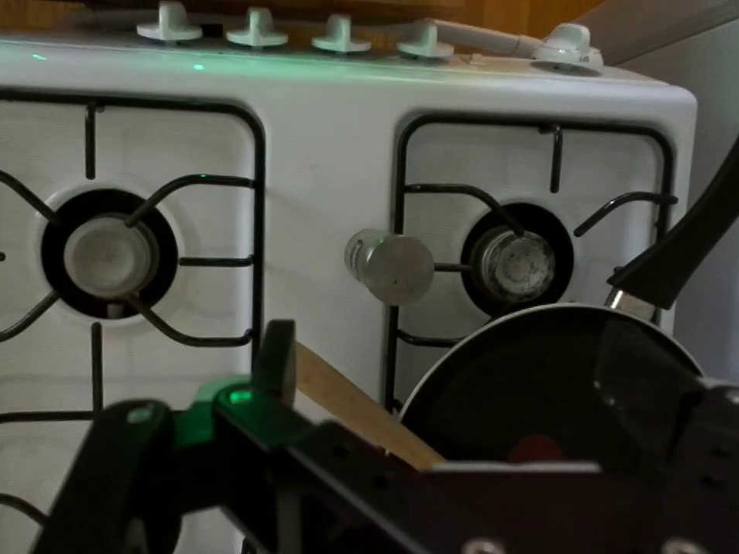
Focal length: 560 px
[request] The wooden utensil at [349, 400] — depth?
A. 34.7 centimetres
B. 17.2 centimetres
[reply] A
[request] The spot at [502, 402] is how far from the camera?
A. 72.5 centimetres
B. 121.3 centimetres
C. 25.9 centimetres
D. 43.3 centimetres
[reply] D
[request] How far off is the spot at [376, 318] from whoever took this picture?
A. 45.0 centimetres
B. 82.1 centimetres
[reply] A
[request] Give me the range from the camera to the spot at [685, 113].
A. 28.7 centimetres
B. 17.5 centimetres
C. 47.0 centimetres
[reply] C
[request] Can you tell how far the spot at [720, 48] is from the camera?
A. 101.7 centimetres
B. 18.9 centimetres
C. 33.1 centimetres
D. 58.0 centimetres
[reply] D
